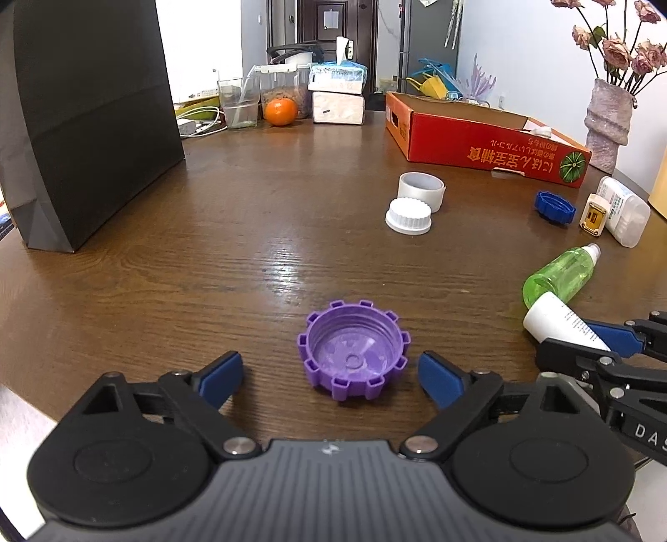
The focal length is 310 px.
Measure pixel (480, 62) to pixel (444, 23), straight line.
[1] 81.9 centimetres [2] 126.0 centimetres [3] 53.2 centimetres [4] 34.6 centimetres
1

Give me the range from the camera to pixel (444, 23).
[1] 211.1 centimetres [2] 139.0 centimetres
1

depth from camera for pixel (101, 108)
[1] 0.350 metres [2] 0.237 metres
2

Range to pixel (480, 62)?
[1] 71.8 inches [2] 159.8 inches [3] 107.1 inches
1

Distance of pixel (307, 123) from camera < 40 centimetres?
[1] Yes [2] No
2

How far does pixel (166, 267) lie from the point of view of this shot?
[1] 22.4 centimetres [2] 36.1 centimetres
1

